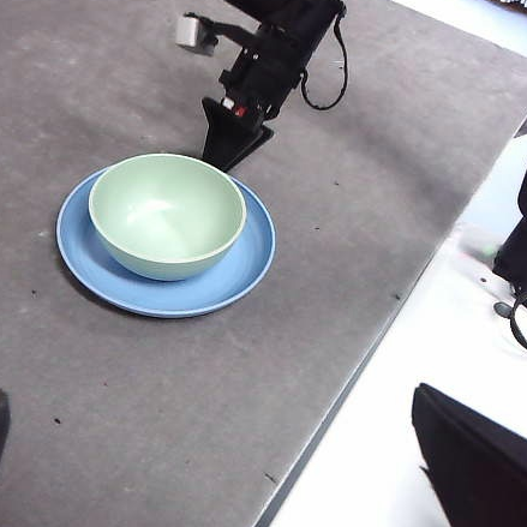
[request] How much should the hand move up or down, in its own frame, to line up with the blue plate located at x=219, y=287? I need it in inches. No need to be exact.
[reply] The TCP, moving up or down in the end effector's frame to center on the blue plate located at x=219, y=287, needs to go 4 inches down.
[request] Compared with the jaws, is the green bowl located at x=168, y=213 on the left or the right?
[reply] The green bowl located at x=168, y=213 is positioned to the gripper's left.
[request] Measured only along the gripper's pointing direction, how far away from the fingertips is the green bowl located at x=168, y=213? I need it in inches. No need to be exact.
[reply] The forward offset of the green bowl located at x=168, y=213 from the gripper's fingertips along the approach axis is 16 inches.
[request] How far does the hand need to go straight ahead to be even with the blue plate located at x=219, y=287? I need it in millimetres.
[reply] Measured along the approach axis, the fingertips are short of the blue plate located at x=219, y=287 by 347 millimetres.
